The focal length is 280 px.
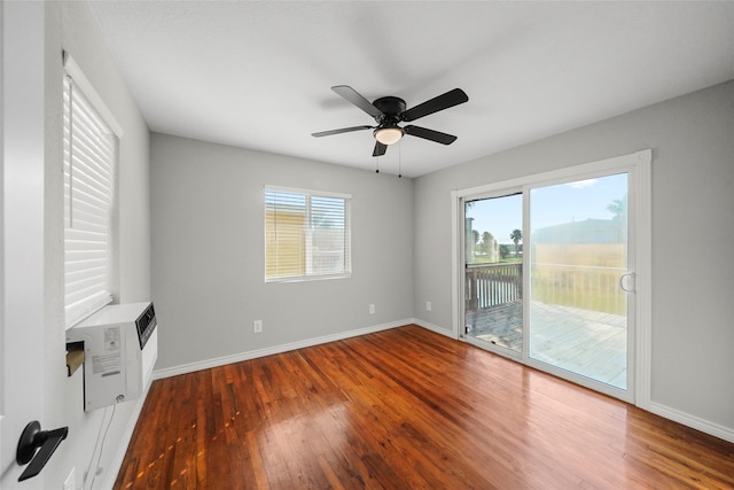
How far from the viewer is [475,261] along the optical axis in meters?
3.71

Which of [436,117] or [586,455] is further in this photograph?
[436,117]

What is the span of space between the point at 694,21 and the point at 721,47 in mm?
396

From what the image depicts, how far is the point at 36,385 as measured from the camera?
63cm

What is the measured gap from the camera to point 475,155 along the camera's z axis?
3408 millimetres

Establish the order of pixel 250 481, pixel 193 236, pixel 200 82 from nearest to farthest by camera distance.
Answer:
pixel 250 481 → pixel 200 82 → pixel 193 236

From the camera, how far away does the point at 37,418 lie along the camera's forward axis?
0.63 m

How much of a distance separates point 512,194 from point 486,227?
51 cm

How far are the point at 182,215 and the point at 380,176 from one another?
102 inches

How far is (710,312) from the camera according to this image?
193 cm

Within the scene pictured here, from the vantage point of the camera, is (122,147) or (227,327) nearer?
(122,147)

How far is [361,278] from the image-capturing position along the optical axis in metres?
4.00

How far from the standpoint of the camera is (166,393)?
2445 mm

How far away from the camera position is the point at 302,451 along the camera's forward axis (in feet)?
5.79

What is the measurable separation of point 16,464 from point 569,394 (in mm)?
3225

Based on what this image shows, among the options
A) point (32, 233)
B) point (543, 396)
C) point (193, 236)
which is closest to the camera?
point (32, 233)

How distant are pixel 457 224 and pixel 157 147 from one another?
139 inches

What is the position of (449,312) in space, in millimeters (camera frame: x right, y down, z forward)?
(1162, 959, 3900)

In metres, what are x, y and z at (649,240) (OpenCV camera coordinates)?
(2.23, -0.04, 2.18)

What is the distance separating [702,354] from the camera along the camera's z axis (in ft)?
6.43

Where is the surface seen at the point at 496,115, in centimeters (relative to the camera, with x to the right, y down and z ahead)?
(111, -111, 236)

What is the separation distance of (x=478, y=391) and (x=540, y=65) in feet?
8.31

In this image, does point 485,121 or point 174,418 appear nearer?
point 174,418
